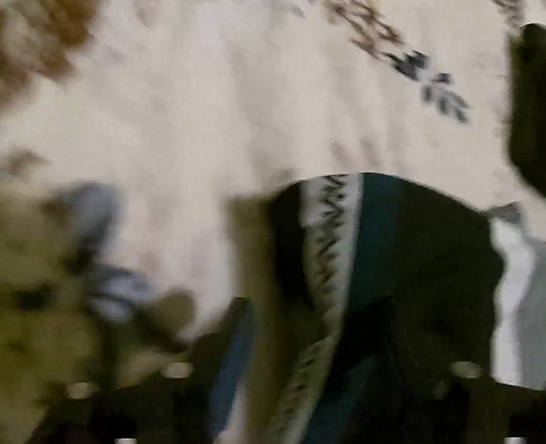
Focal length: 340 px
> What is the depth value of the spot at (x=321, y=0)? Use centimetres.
23.7 cm.
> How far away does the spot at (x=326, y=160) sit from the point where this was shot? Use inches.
7.9 in.
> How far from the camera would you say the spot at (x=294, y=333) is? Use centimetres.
17.0 cm.
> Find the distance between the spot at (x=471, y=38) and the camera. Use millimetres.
289 mm.
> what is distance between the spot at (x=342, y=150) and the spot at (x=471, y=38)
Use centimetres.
24.9 cm.
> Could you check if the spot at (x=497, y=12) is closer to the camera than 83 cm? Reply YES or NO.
YES.
